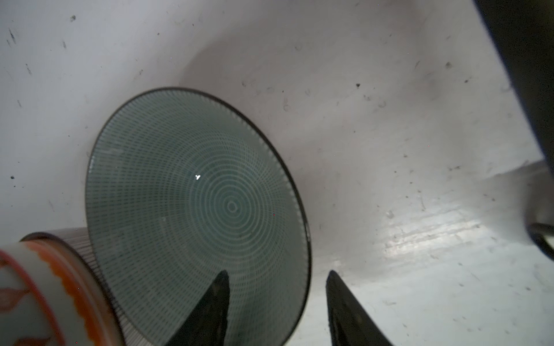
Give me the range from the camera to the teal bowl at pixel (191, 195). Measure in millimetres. 127 millimetres
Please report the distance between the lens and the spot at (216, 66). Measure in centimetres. 12.8 centimetres
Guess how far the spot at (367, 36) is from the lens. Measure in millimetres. 99 millimetres
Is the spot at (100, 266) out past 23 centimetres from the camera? Nope
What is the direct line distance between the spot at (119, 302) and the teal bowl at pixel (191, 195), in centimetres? 6.0 centimetres
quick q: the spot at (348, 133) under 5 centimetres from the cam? Nope
